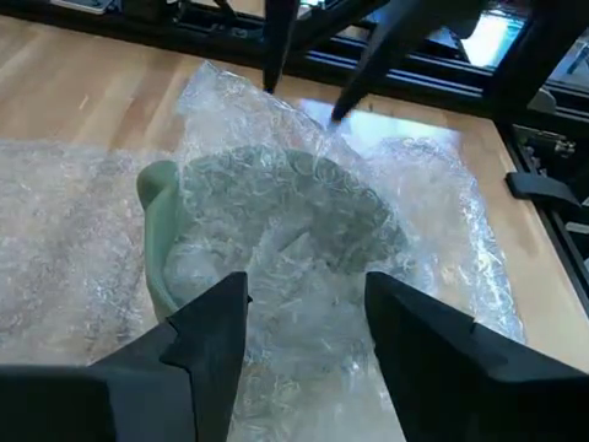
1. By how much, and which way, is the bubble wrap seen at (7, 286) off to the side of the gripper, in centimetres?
Left 13.8 centimetres.
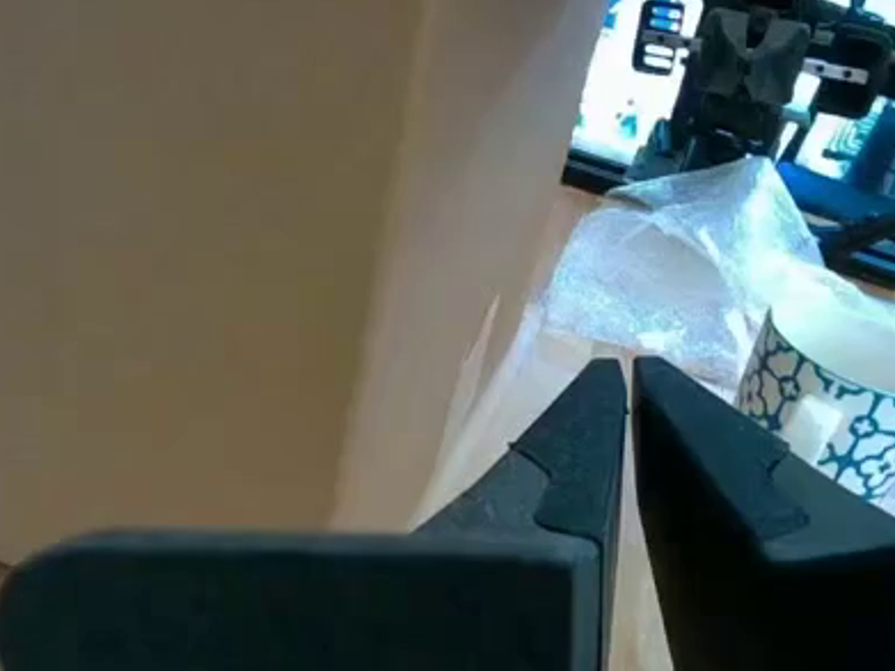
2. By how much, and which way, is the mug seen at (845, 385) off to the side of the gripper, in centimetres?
Right 10.5 centimetres.
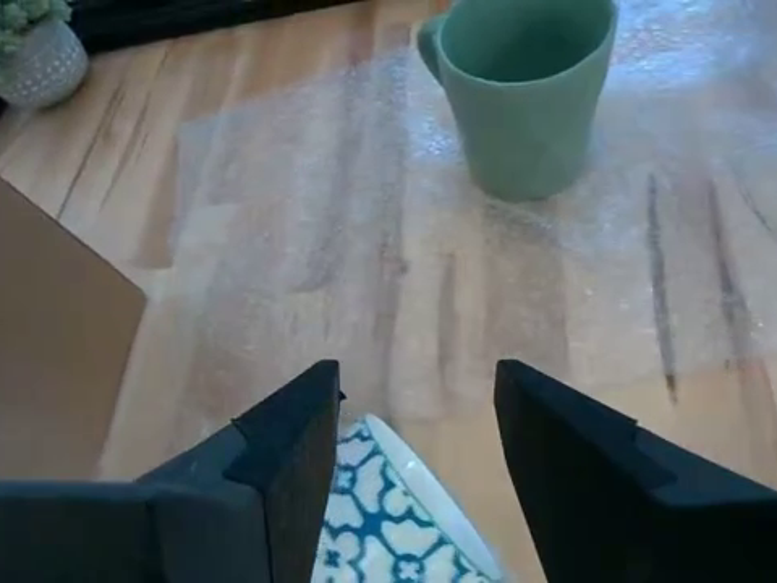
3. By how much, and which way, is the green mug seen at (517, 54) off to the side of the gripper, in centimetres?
Right 7.6 centimetres.
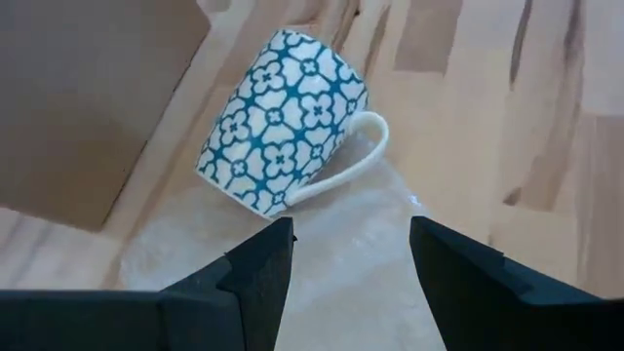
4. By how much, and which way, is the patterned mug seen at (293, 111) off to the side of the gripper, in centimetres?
Left 2.2 centimetres.
